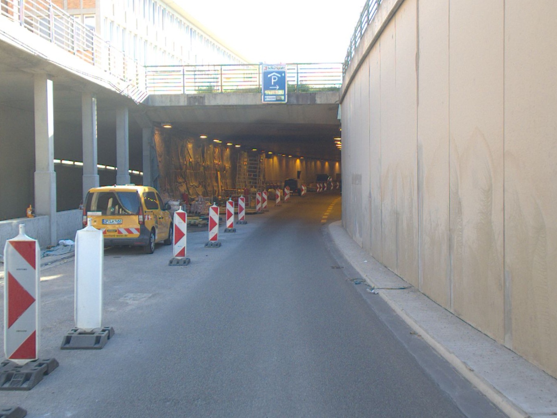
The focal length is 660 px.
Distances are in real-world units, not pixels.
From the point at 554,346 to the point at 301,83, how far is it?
87.9 ft

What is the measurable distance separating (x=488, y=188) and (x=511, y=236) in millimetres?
818

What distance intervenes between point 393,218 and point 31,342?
909 centimetres

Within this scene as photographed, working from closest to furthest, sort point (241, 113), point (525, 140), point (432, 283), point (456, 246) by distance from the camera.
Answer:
point (525, 140) < point (456, 246) < point (432, 283) < point (241, 113)

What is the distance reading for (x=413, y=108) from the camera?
11.0m

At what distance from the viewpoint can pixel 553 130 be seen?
18.1ft

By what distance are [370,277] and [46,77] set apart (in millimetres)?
11077

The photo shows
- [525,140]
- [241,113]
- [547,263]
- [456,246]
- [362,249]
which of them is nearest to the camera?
[547,263]

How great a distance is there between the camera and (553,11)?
545 centimetres

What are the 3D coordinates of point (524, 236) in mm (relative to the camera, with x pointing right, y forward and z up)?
(2320, 6202, -243)

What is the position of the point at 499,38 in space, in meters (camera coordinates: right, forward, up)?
(2.29, 6.82, 1.68)

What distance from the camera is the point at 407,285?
1129 centimetres

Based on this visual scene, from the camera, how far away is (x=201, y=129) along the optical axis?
1390 inches

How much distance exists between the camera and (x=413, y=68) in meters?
11.0

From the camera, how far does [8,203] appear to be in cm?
2651

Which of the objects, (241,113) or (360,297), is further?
(241,113)

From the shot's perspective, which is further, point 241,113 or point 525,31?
point 241,113

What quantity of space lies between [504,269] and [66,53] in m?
15.2

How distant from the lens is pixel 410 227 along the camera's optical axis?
1156 cm

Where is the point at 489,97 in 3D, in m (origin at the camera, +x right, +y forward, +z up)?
(2.28, 7.10, 1.15)

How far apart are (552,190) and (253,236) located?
18.4m

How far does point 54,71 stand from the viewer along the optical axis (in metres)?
18.4

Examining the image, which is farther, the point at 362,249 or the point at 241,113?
the point at 241,113
